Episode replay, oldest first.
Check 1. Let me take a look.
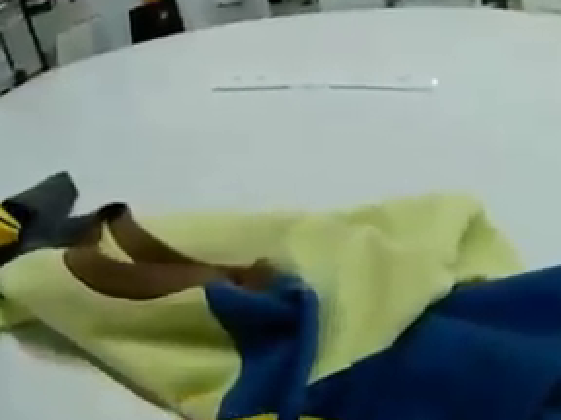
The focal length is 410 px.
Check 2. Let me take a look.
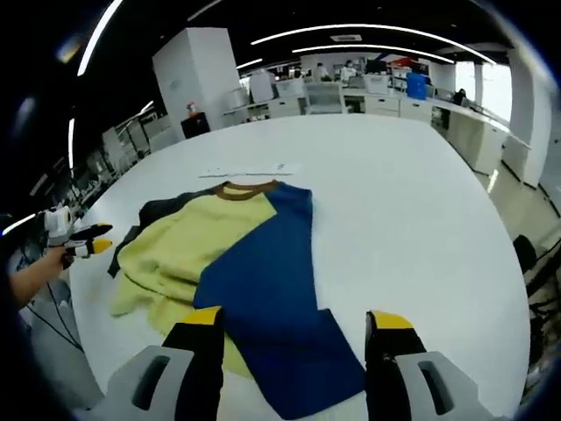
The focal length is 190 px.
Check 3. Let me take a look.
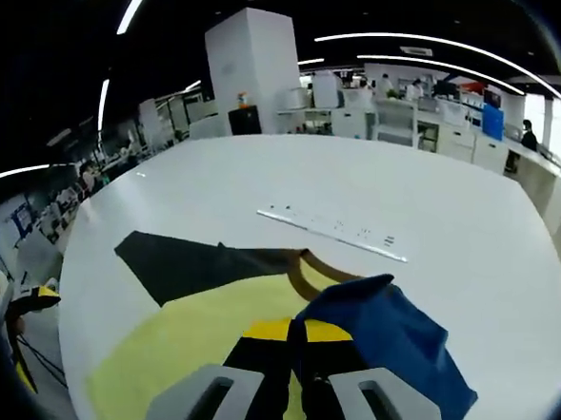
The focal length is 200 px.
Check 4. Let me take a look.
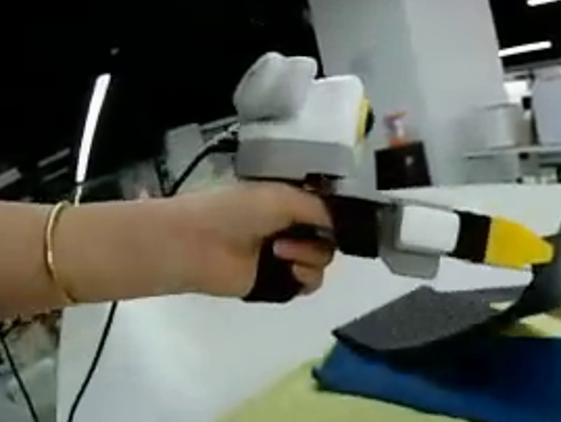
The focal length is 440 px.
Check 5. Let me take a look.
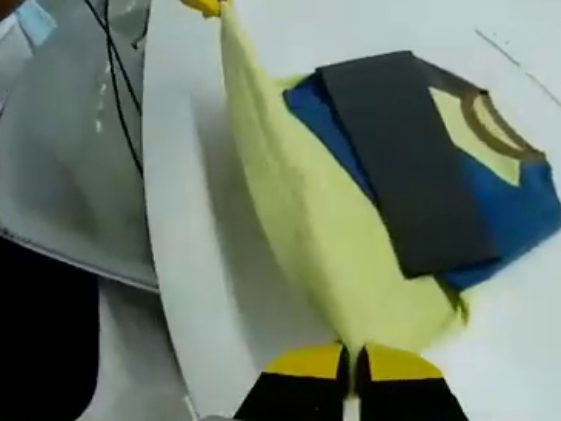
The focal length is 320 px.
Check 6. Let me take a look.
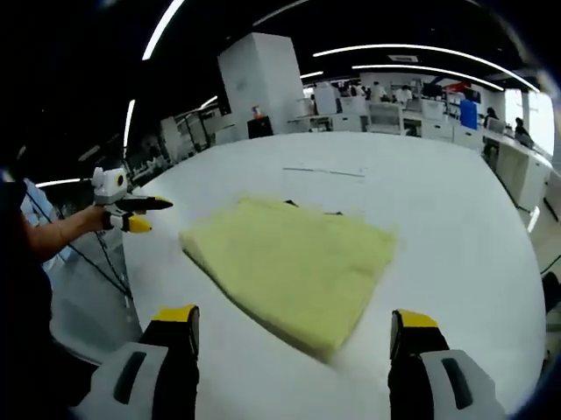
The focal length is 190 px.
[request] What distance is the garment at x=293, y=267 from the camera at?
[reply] 255 mm.
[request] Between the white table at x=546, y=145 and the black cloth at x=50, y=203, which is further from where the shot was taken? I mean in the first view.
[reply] The black cloth.
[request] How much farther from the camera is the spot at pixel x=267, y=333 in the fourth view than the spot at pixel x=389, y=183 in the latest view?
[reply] 149 mm.
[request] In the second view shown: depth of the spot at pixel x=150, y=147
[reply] 1459 mm.
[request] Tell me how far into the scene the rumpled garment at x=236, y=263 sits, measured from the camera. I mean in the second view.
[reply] 193 mm.
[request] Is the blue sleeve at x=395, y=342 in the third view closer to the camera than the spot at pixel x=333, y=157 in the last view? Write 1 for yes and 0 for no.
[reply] 1
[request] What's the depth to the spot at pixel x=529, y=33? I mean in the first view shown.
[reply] 530 mm.
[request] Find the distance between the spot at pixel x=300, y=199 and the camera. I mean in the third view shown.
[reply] 418 mm.
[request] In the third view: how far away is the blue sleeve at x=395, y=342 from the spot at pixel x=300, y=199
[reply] 323 mm.
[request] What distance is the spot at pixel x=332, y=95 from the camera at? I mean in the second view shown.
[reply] 1692 mm.
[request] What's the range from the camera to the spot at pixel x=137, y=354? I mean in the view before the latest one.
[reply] 302 mm.
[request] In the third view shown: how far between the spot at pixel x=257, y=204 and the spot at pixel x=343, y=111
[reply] 1964 mm.
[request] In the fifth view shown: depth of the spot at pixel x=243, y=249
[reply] 289 mm.
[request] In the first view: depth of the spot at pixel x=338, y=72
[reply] 490 mm.
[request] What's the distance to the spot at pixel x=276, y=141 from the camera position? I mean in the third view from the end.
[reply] 229 mm.
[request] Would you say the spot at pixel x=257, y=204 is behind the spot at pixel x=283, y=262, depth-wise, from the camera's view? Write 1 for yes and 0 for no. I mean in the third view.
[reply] 1
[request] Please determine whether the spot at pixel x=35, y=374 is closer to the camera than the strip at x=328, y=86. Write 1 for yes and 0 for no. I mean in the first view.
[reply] 1
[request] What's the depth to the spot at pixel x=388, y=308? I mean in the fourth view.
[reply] 477 mm.
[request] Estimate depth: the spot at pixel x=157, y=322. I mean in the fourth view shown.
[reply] 791 mm.
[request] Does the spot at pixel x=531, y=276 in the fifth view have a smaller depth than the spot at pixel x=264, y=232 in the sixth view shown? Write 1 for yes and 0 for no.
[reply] 1
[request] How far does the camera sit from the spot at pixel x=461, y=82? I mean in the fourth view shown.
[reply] 3085 mm.
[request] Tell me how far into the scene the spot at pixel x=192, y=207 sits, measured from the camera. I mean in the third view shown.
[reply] 479 mm.
